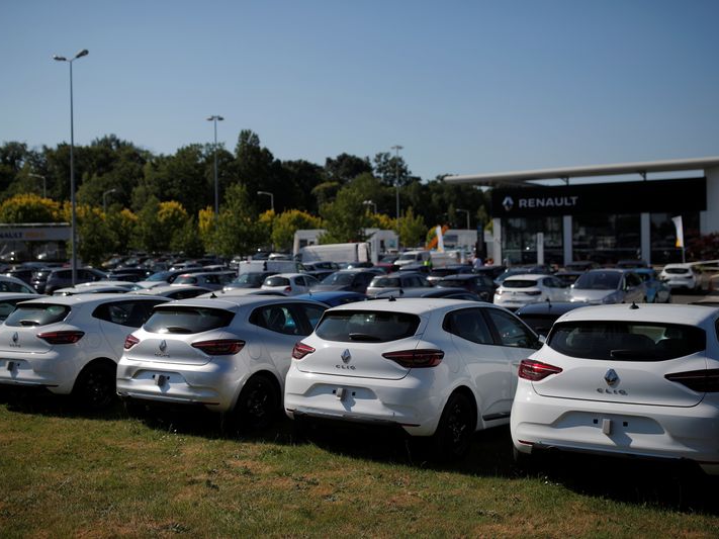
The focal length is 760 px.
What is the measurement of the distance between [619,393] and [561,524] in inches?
44.1

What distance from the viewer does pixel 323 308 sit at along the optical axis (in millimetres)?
10142

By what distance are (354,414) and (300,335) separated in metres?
2.41

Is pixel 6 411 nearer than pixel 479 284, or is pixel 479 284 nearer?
pixel 6 411

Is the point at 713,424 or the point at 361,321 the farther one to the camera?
the point at 361,321

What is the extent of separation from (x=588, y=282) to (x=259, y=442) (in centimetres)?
1677

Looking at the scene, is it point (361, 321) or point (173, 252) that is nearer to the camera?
point (361, 321)

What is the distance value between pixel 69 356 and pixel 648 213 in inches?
1841

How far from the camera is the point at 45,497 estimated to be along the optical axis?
6540mm

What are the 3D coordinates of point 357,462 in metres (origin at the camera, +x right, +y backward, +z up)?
(-0.02, -7.57, -1.94)

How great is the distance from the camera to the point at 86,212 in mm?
45438

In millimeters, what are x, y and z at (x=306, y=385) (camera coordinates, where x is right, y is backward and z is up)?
(-533, -7645, -1178)

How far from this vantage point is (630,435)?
5959mm

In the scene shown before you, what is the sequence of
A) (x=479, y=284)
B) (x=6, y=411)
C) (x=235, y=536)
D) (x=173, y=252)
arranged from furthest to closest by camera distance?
(x=173, y=252), (x=479, y=284), (x=6, y=411), (x=235, y=536)

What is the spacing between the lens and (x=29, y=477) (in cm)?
711

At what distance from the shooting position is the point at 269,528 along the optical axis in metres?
5.78

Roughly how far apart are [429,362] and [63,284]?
96.9 ft

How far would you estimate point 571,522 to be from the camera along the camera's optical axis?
5.85 metres

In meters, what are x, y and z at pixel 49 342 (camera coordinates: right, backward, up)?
(-4.01, -9.69, -0.94)

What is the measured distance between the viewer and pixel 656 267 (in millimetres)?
49870

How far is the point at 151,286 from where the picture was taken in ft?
81.6

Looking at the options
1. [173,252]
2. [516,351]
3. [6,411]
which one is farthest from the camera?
[173,252]

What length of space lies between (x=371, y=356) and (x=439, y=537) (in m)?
2.13
